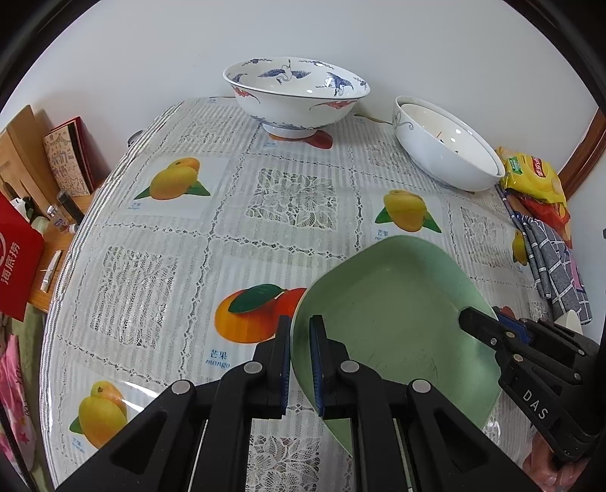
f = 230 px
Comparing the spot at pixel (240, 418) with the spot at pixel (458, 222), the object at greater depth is the spot at pixel (458, 222).
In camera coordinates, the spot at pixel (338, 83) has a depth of 26.1 centimetres.
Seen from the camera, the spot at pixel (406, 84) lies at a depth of 28.1 centimetres.
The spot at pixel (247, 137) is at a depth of 25.7 centimetres.
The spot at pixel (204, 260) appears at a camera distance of 17.5 centimetres.
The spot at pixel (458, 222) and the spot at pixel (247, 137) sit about 28.4 centimetres from each other.
